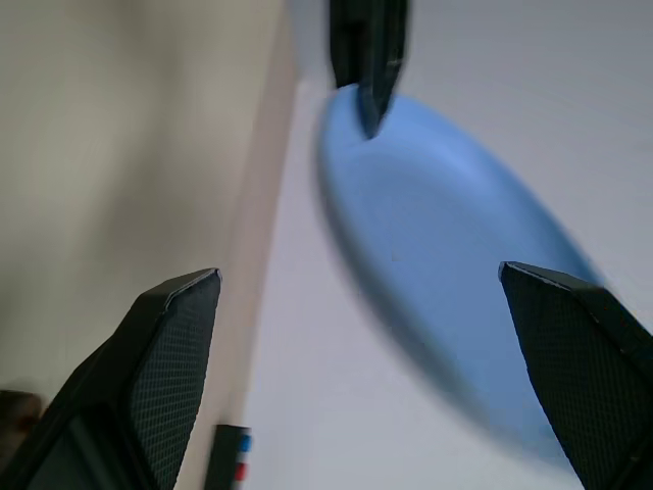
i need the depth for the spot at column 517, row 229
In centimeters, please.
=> 24.0
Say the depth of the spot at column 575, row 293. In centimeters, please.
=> 7.4
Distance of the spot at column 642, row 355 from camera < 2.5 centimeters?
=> No.
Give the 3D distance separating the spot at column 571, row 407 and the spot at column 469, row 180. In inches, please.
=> 7.4
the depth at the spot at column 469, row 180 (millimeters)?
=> 243
